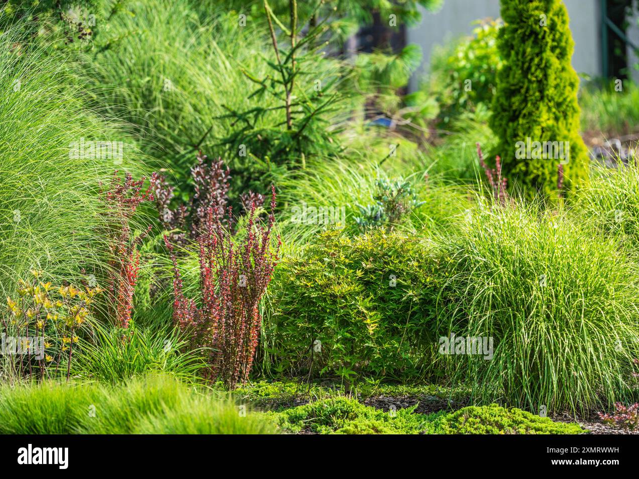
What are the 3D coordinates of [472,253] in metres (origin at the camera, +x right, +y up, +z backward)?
(0.95, -0.09, -8.74)

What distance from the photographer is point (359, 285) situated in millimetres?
8750

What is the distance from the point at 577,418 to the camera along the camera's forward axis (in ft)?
26.6

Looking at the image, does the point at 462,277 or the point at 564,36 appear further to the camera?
the point at 564,36

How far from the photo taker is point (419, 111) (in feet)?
59.7

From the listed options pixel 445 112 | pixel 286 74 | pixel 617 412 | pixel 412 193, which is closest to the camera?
pixel 617 412

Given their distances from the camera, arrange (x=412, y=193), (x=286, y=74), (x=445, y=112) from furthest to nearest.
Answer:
(x=445, y=112) → (x=286, y=74) → (x=412, y=193)

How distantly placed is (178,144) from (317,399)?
5861 mm

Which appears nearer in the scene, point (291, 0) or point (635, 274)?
point (635, 274)

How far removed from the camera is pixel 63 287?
25.9ft

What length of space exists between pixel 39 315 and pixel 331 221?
291 centimetres

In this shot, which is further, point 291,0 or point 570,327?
point 291,0

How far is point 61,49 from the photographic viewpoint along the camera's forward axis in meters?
12.3

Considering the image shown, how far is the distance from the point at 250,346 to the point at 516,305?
1.65 metres

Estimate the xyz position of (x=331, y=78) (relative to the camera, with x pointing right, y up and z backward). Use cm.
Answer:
(14, 190, -1661)

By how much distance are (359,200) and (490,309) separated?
10.5 feet

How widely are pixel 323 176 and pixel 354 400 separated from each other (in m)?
4.57

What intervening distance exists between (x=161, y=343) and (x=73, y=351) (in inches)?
21.8

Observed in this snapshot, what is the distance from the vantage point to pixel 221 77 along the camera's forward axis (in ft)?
47.5

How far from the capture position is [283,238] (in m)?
11.0

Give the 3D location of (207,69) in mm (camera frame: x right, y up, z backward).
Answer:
(-1164, 1765, -14632)

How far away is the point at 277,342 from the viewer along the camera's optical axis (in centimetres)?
942

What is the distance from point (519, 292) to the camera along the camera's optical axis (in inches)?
329
